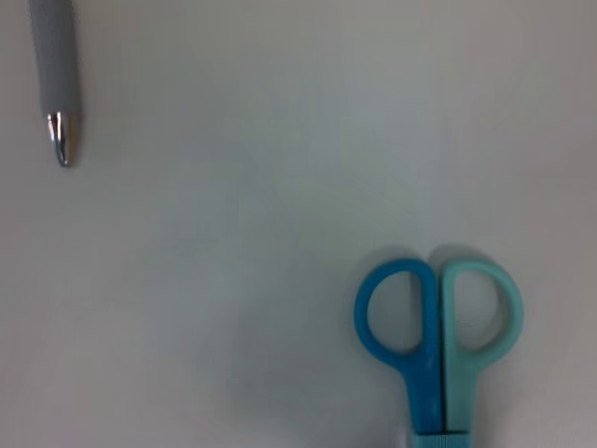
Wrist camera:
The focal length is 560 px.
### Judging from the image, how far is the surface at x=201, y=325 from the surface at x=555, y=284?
11.7 cm

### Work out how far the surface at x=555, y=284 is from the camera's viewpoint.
18.7 cm

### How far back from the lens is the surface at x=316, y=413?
18.6 cm

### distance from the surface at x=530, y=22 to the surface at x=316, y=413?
14.7 cm

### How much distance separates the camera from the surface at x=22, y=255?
18.8 cm

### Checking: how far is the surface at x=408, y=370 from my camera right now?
18.4 cm

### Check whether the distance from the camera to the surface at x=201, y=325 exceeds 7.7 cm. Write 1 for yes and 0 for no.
1

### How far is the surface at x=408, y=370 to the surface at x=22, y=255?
13.2 cm

